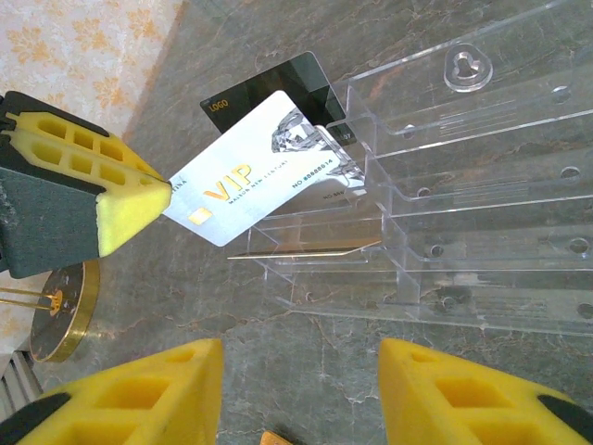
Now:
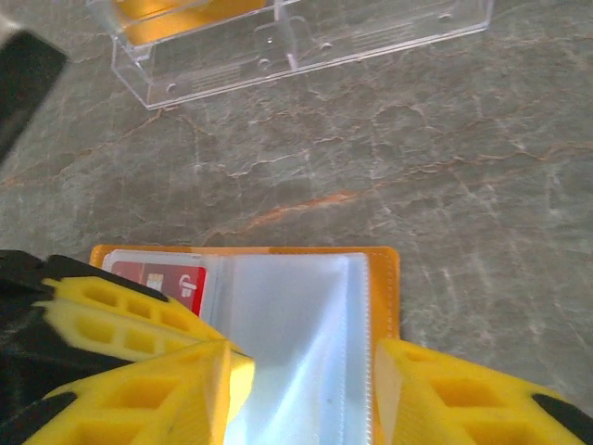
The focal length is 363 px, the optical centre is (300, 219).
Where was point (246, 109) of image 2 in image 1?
[365, 334]
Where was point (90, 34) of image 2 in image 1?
hidden
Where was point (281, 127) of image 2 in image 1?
hidden
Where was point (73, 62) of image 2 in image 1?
hidden
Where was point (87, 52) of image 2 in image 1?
hidden
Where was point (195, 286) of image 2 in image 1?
out of view
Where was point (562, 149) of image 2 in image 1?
out of view
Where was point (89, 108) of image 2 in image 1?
[248, 280]
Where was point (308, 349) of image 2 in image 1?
out of view
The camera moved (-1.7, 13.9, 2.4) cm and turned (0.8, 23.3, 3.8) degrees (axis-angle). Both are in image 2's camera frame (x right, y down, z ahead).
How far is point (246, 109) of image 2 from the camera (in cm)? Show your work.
Match in image 1: (365, 334)
Lens distortion: small
Corrected for the turn = (365, 334) rotated by (-0.8, -23.3, -3.8) degrees = (223, 341)
Disparity in y = 341 − 109 = 232 px
Pixels from centre = 341 − 219 = 122 px
Depth = (focal length × move down − pixels from centre × move ahead) / disparity = (363 × 13.9 − 122 × 2.4) / 232 = (5045.7 − 292.8) / 232 = 4752.9 / 232 = 20.5 cm
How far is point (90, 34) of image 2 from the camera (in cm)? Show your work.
Match in image 1: hidden, so can't triangulate
Estimated depth ≈ 27.1 cm
